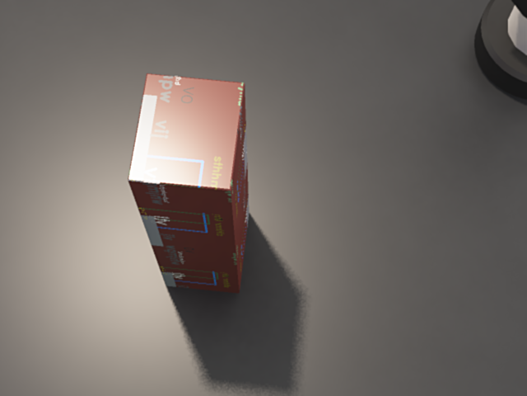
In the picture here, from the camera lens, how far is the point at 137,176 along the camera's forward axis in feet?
1.71

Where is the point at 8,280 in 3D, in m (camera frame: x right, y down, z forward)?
(-0.208, 0.067, 0.730)

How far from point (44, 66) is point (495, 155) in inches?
15.97

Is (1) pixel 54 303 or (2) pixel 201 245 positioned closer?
(2) pixel 201 245

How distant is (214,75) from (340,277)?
0.707ft

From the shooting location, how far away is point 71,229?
0.75 metres

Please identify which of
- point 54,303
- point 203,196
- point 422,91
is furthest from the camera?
point 422,91

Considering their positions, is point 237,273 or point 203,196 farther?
point 237,273

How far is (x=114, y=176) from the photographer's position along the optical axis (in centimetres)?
76.4

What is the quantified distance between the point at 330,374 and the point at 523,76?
0.30 m

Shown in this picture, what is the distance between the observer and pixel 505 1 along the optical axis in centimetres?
78.8

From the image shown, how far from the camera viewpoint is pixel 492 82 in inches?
31.23

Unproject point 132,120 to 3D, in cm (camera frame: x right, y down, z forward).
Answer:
(-11.4, -6.8, 78.4)

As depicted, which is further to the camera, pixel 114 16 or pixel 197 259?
pixel 114 16

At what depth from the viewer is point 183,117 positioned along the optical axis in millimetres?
535

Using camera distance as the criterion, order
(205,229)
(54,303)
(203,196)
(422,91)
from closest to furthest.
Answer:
1. (203,196)
2. (205,229)
3. (54,303)
4. (422,91)

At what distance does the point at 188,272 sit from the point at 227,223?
0.12 metres

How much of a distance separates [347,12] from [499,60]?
0.15 meters

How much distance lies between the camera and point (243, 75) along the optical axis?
0.80m

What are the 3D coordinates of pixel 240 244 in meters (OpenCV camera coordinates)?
(-0.017, 0.035, 0.667)

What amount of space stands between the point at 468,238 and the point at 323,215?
0.12 m

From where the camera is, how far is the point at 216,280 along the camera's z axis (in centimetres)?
69.6

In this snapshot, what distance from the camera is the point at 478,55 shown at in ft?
2.61
